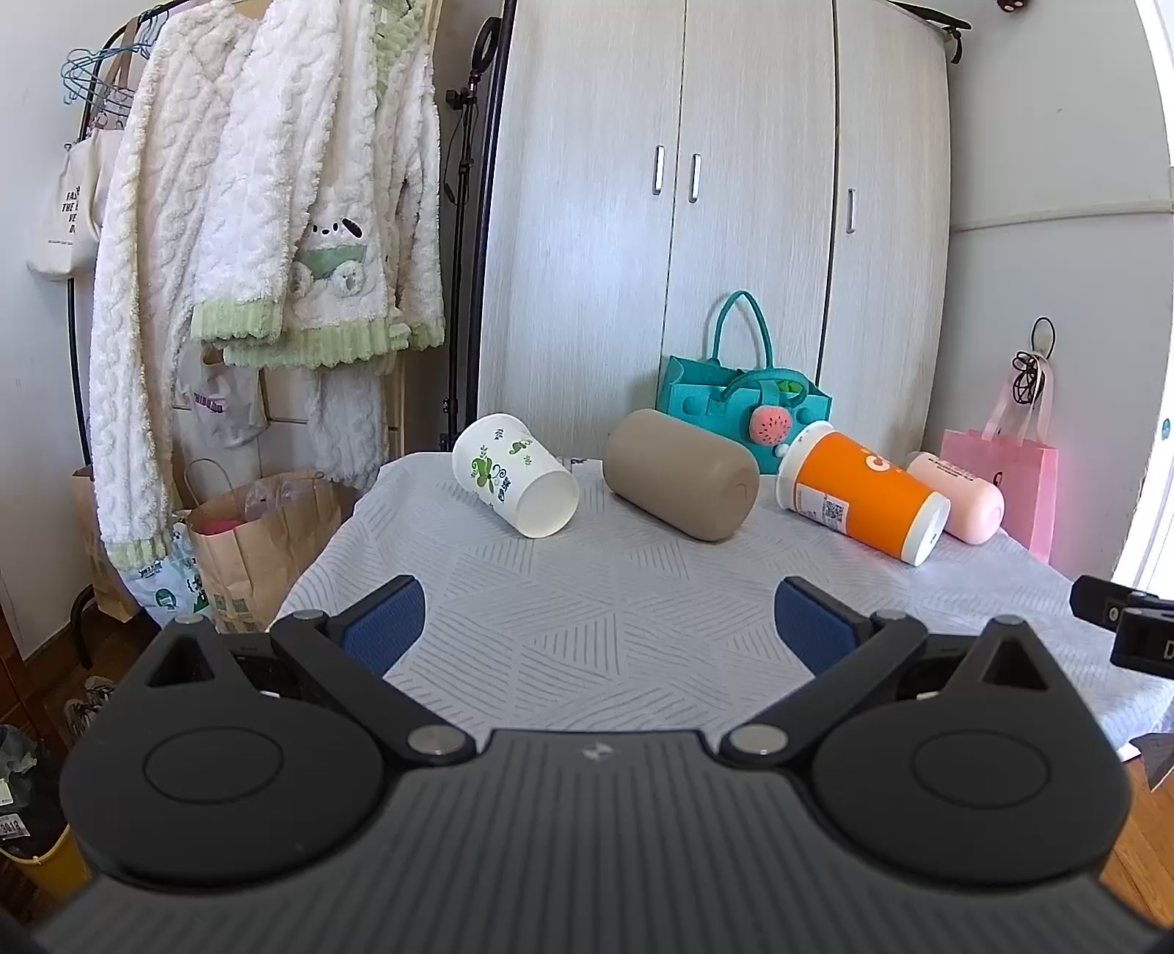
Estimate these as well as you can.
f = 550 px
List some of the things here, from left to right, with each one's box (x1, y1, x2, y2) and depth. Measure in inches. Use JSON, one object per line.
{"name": "white tote bag", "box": [181, 344, 268, 448], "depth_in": 39.8}
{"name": "brown paper bag", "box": [187, 470, 341, 633], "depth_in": 31.5}
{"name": "black tripod stand", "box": [440, 17, 501, 450], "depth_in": 42.2}
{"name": "white paper cup", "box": [452, 413, 580, 539], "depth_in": 14.8}
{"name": "white wardrobe", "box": [478, 0, 949, 458], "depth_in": 36.9}
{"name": "brown cylindrical container", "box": [603, 409, 759, 542], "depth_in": 14.7}
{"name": "teal handbag", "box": [656, 291, 831, 474], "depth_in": 34.3}
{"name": "orange paper cup", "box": [776, 421, 950, 567], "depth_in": 16.3}
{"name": "pink bottle", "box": [905, 452, 1005, 545], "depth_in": 15.9}
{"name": "pink gift bag", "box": [940, 352, 1059, 562], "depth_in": 30.1}

